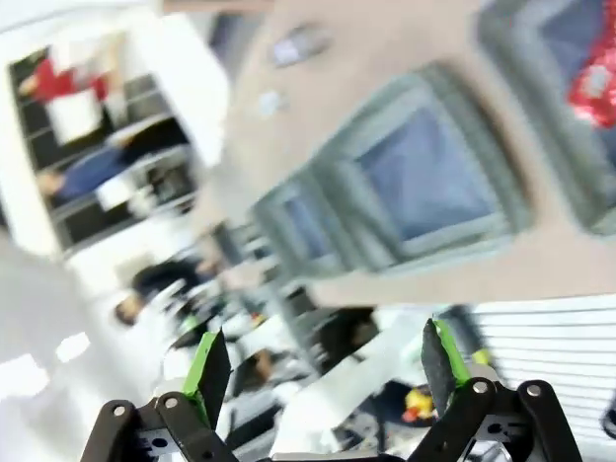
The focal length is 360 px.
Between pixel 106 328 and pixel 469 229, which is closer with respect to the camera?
pixel 469 229

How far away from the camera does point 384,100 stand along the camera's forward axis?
0.417m

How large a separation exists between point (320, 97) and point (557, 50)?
16.01 inches

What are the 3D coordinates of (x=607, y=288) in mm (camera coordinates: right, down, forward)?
(342, 62, 306)

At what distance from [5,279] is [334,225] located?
136.47 inches

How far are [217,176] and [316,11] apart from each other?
4.476ft

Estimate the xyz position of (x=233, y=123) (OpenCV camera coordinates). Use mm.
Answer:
(-200, -290, 937)

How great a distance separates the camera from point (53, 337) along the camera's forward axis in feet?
9.957

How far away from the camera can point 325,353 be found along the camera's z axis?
1.997 meters

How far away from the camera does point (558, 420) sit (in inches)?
2.85

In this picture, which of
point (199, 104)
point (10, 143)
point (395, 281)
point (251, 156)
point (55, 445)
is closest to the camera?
point (395, 281)

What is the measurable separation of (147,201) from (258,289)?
3483 millimetres

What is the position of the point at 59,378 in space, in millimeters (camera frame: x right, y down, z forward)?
(-2346, 1376, 2639)

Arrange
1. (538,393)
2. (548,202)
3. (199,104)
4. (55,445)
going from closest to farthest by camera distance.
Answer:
(538,393), (548,202), (199,104), (55,445)

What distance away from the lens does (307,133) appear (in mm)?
678

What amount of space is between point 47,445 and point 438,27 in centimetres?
300.6

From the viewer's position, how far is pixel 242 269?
79.49 inches

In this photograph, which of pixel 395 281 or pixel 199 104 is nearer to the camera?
pixel 395 281

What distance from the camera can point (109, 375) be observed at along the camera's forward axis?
415.0cm

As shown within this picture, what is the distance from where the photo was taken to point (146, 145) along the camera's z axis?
293.7cm

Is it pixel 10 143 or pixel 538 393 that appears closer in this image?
pixel 538 393

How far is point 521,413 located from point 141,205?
17.324ft

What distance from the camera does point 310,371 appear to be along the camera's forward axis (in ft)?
6.388
